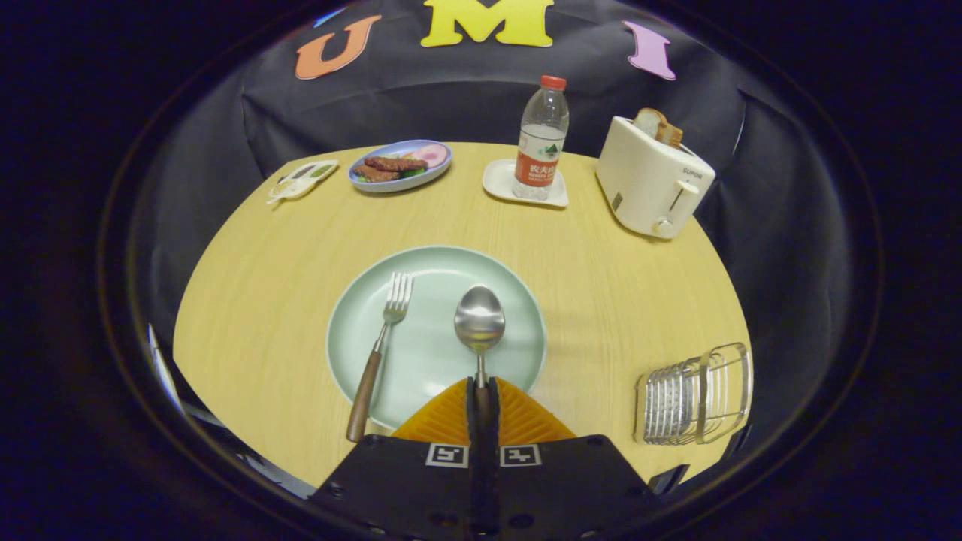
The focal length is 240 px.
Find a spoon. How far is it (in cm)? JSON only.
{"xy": [479, 314], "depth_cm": 18.3}
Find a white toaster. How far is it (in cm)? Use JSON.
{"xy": [656, 179], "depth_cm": 23.5}
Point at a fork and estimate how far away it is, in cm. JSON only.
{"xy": [402, 280], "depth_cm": 24.6}
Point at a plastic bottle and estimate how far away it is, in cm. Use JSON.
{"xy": [546, 111], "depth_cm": 22.2}
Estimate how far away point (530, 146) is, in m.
0.274
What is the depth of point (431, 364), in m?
0.199
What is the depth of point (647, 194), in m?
0.262
